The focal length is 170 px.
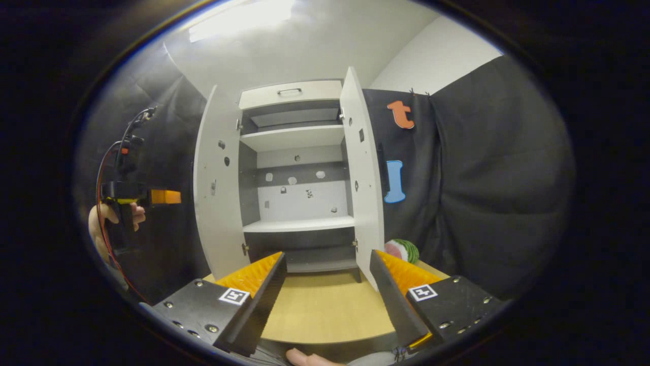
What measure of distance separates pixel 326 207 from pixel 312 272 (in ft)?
1.327

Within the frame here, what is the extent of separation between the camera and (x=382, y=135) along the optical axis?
967 millimetres

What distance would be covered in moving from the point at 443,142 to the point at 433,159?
0.184m

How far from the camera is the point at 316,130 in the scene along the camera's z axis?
0.647 metres

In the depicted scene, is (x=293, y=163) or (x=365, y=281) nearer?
(x=365, y=281)

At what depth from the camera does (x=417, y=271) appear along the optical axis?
9.2 cm

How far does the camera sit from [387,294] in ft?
0.283

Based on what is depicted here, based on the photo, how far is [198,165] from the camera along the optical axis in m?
0.339

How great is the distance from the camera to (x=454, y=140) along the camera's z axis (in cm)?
80.8

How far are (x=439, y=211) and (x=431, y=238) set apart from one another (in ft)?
0.849

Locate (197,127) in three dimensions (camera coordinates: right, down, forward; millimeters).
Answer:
(-773, -407, 691)

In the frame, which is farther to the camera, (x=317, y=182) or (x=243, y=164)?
(x=317, y=182)

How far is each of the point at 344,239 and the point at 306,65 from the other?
2155 mm

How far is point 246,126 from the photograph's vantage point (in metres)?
0.657

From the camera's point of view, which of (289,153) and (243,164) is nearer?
(243,164)

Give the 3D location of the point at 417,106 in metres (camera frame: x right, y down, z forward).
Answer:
(0.684, -0.687, 0.949)

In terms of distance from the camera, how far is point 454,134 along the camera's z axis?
2.602ft

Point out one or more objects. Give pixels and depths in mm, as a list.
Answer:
- handle (289, 91): 603 mm
- white shoe cabinet (296, 138): 705 mm
- watermelon-like slice (402, 249): 727 mm
